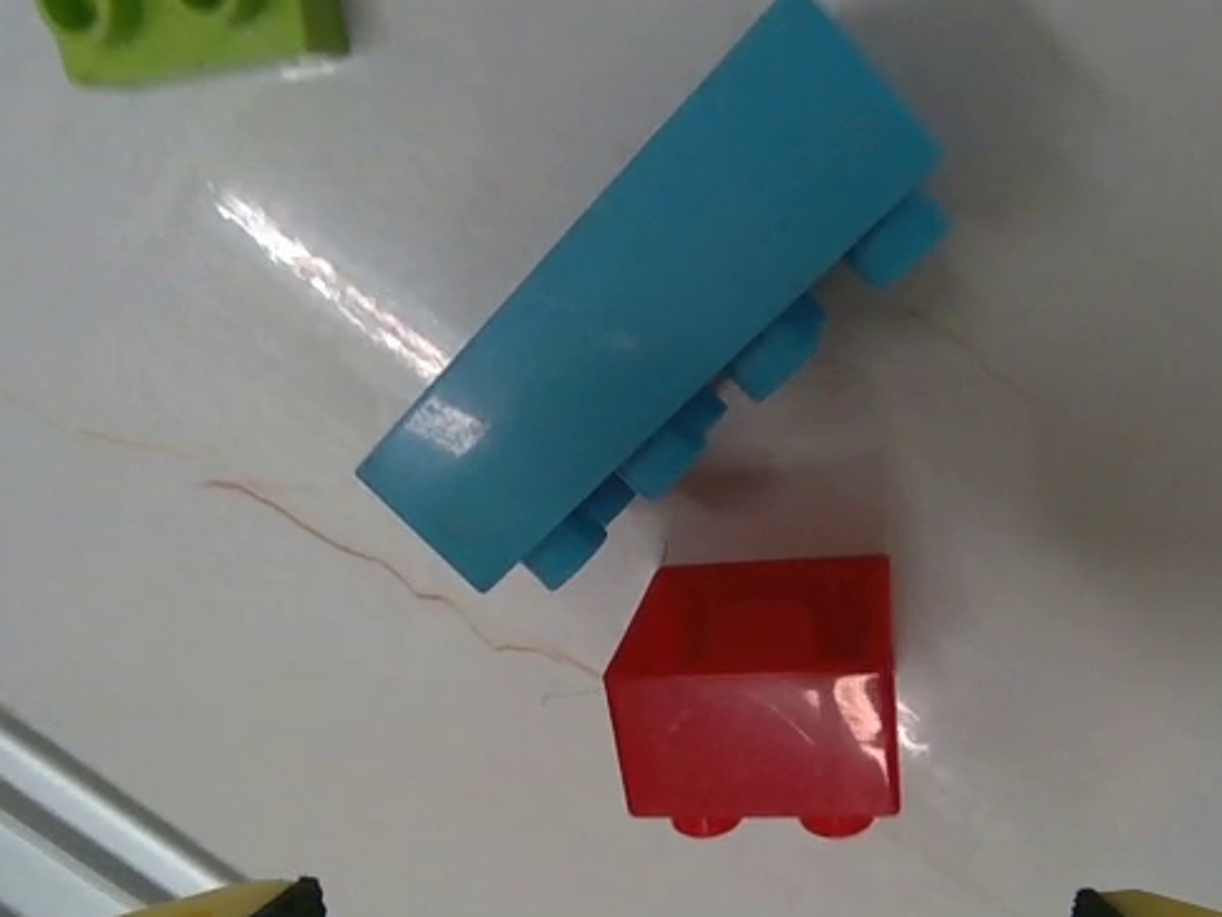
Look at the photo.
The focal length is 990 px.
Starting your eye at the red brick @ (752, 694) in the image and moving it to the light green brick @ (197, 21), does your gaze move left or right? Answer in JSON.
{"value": "left"}
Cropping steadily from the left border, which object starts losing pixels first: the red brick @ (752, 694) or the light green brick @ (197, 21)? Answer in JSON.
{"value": "the light green brick"}
